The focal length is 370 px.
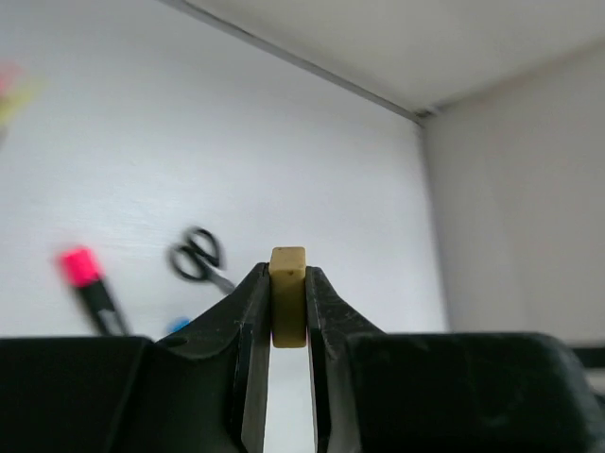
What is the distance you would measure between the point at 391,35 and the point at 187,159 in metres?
0.42

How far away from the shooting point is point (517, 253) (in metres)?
0.83

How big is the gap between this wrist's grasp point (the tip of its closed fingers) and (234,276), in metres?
0.35

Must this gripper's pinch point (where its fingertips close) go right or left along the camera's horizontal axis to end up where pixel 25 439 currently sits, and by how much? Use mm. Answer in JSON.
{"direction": "left", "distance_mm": 16}

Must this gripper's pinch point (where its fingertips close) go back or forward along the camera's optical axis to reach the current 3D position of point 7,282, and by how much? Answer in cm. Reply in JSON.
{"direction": "forward", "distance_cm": 17.2}

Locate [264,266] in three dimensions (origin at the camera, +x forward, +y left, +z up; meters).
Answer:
(0.140, 0.015, -0.013)

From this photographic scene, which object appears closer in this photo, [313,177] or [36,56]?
[36,56]

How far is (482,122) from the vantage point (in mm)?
898

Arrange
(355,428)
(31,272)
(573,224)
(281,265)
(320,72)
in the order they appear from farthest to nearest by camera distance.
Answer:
(573,224) → (320,72) → (31,272) → (281,265) → (355,428)

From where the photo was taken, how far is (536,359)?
0.03 m

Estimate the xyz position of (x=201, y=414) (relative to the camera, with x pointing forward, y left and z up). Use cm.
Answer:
(5.6, 1.6, -2.8)

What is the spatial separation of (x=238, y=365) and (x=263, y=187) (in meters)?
0.48

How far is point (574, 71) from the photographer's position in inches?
29.72

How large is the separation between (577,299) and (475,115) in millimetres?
478

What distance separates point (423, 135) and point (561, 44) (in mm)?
357

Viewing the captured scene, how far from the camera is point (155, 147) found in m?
0.44

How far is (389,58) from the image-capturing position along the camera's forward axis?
2.298 feet

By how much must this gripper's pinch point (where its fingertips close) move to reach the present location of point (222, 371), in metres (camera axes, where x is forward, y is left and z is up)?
(-0.093, 0.007, -0.005)

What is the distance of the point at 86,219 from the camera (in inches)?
14.68

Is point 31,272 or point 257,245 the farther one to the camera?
point 257,245

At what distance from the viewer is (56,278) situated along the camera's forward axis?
1.137ft

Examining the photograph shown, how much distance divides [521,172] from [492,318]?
34.6cm

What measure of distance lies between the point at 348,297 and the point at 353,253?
0.266 feet

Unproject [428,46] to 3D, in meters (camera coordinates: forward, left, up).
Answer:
(0.671, -0.226, 0.339)

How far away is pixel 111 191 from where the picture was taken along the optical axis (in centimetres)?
39.4

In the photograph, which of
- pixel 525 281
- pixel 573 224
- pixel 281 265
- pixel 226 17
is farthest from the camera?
pixel 525 281

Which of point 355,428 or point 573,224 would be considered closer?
point 355,428
